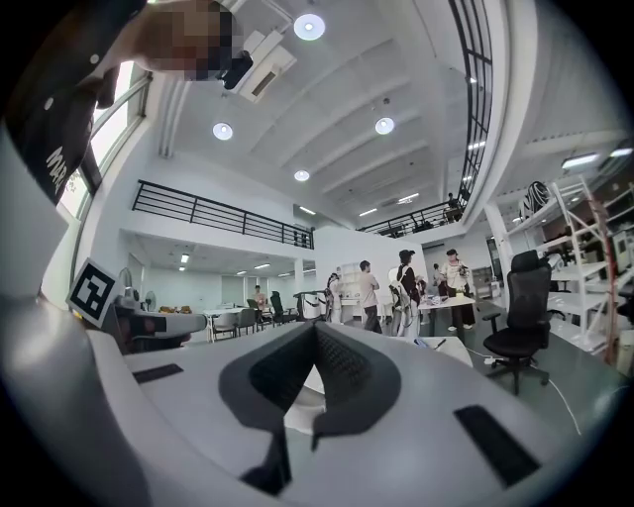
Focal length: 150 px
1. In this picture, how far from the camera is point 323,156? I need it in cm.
around 539.3 cm
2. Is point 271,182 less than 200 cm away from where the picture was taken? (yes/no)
no
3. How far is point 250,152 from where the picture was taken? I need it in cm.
around 468.4 cm
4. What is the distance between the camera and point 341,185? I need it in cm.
around 703.8 cm
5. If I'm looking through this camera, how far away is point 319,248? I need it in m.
around 5.973 m
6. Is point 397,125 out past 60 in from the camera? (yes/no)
yes
